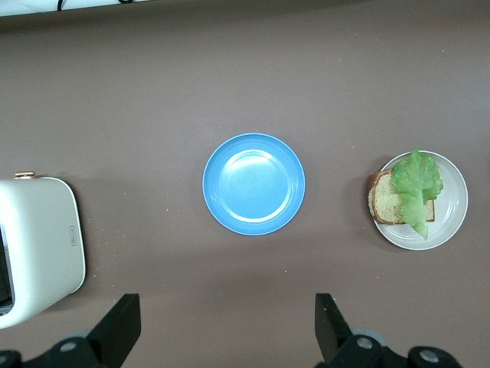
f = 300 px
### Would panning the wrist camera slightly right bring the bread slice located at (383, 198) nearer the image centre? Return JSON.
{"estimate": "yes"}

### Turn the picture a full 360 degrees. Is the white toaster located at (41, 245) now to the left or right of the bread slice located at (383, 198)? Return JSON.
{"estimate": "left"}

